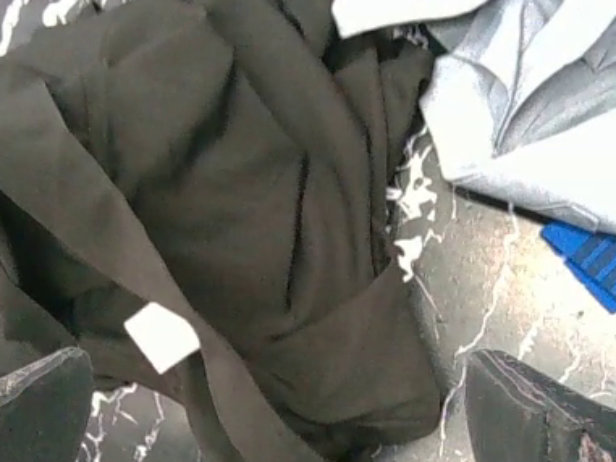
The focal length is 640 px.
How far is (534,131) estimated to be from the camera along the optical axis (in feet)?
1.168

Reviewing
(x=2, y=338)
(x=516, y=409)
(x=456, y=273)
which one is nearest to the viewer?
(x=516, y=409)

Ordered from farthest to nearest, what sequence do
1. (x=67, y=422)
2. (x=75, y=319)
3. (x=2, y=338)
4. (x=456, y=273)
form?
(x=2, y=338) > (x=75, y=319) > (x=456, y=273) > (x=67, y=422)

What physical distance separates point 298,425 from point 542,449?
0.272 metres

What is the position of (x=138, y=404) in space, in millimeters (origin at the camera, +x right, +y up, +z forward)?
(-123, -125, 450)

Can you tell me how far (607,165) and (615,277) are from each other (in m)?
0.061

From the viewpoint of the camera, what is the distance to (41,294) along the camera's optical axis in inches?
15.15

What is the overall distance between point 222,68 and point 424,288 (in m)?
0.172

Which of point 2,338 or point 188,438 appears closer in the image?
point 188,438

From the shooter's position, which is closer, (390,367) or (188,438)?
(390,367)

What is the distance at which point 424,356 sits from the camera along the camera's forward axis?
0.353 meters

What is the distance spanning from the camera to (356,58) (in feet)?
1.297

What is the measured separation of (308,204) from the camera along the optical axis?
14.48 inches

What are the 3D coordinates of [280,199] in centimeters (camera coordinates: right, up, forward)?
(-1.5, 1.7, 35.9)

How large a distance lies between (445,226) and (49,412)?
30.0cm

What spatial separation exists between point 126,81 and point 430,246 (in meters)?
0.196

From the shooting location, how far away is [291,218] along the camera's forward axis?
1.174ft

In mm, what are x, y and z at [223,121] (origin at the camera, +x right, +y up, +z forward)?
(-45, 57, 346)

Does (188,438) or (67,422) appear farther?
(188,438)

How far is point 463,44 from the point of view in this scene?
38.9 centimetres

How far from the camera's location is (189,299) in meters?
0.353

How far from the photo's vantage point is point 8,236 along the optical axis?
0.350m

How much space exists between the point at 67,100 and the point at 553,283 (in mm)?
274
